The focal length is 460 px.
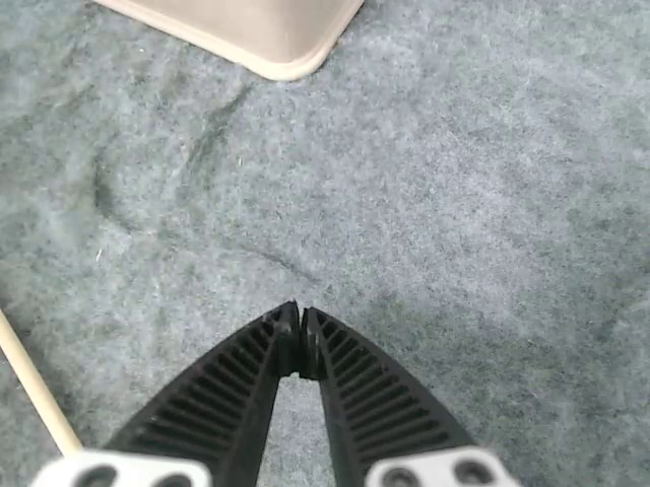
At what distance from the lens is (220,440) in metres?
0.080

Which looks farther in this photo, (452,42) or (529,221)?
(452,42)

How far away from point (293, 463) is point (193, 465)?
8.5 cm

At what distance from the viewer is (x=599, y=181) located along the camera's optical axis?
17.3 cm

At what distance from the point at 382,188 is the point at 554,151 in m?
0.068

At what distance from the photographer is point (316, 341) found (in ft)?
0.366

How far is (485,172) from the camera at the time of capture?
0.176 m

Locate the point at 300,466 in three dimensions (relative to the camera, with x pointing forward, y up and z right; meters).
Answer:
(0.146, -0.071, -0.011)

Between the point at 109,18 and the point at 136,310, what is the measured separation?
138 mm

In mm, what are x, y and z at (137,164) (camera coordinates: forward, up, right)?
(184, 32, -79)

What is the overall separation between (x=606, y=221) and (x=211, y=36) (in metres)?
0.172

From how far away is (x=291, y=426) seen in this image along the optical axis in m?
0.150

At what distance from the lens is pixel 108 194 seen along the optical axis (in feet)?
0.590

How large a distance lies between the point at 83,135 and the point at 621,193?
0.212 metres

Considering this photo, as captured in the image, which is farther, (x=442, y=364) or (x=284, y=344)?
(x=442, y=364)

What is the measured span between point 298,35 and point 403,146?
59mm

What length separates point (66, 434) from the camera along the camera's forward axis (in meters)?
0.149

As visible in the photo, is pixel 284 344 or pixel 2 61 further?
pixel 2 61

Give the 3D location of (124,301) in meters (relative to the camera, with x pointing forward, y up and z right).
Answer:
(0.166, -0.021, -0.076)

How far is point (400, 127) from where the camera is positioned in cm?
18.4

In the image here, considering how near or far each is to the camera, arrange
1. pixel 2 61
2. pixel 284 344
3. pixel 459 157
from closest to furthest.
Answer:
pixel 284 344 → pixel 459 157 → pixel 2 61

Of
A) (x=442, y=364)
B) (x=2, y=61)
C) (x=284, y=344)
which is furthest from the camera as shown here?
(x=2, y=61)

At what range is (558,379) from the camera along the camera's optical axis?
0.150 meters
